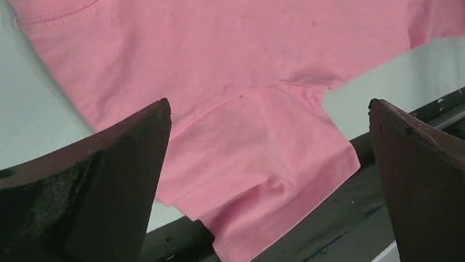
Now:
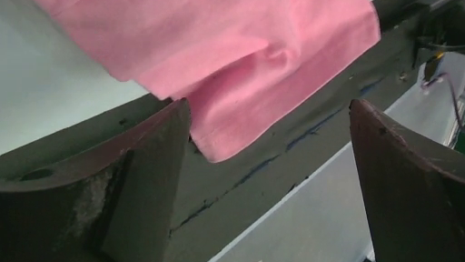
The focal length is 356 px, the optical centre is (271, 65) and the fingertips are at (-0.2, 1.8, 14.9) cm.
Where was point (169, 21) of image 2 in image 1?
[193, 168]
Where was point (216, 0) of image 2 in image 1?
[222, 152]
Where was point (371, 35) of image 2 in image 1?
[353, 164]
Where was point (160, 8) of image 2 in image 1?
[187, 161]
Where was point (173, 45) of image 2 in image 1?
[197, 181]
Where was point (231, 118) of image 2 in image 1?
[244, 235]
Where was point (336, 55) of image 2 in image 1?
[325, 182]
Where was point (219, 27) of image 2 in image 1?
[227, 169]
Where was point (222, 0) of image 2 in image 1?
[227, 152]
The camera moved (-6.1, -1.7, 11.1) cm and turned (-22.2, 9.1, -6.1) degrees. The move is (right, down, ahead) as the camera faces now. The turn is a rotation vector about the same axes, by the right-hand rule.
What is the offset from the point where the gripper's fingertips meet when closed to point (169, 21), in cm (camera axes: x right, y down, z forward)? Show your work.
Match in image 1: (193, 168)
Lens distortion: small
With the camera's turn undone = (193, 168) rotated by (22.2, -9.1, 6.1) degrees = (131, 17)
Shift in x = 131 - 169 = -38 px
Pixels from centre = 131 - 271 = -140 px
Depth = (focal length * move right - pixels from centre * move ahead) / shift = (356 * (-6.1) - (-140) * 11.1) / (-38) = (-2171.6 - (-1554)) / (-38) = -617.6 / (-38) = 16.3 cm
Right of the camera = (x - centre x) * depth / focal length = (169 - 271) * 16.3 / 356 = -4.7 cm
Down from the camera = (y - centre y) * depth / focal length = (21 - 65) * 16.3 / 356 = -2.0 cm
From the fingertips = (right, down, depth) - fingertips = (-4.7, -2.0, 16.3) - (-0.2, 1.8, 14.9) = (-4.5, -3.8, 1.4) cm
Between the fingers? no
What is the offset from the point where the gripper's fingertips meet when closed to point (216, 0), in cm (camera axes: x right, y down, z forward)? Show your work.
Match in image 1: (222, 152)
Lens distortion: small
With the camera's turn undone = (222, 152) rotated by (22.2, -9.1, 6.1) degrees = (161, 4)
Shift in x = 161 - 216 = -55 px
Pixels from centre = 161 - 271 = -110 px
Depth = (focal length * move right - pixels from centre * move ahead) / shift = (356 * (-6.1) - (-110) * 11.1) / (-55) = (-2171.6 - (-1221)) / (-55) = -950.6 / (-55) = 17.3 cm
Right of the camera = (x - centre x) * depth / focal length = (216 - 271) * 17.3 / 356 = -2.7 cm
Down from the camera = (y - centre y) * depth / focal length = (0 - 65) * 17.3 / 356 = -3.2 cm
From the fingertips = (right, down, depth) - fingertips = (-2.7, -3.2, 17.3) - (-0.2, 1.8, 14.9) = (-2.5, -5.0, 2.4) cm
Between the fingers? no
